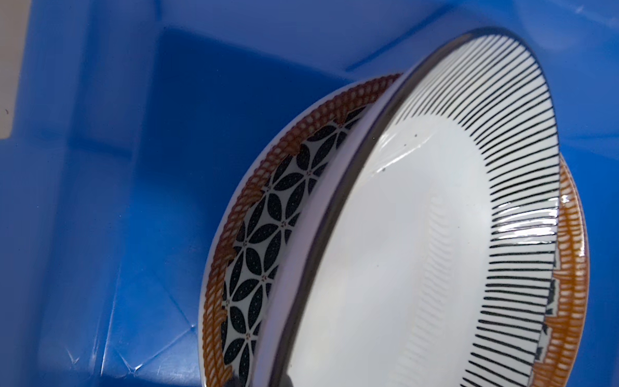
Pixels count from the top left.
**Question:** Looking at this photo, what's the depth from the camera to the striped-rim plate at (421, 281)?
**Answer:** Approximately 16.6 centimeters.

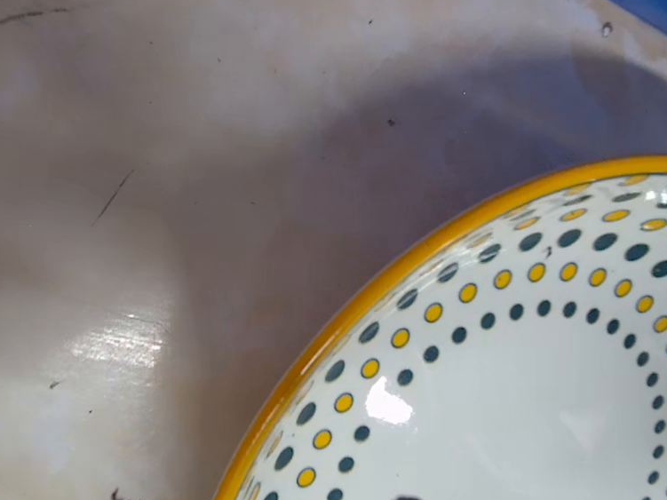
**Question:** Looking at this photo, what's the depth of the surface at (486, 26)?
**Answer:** Approximately 15.4 centimeters.

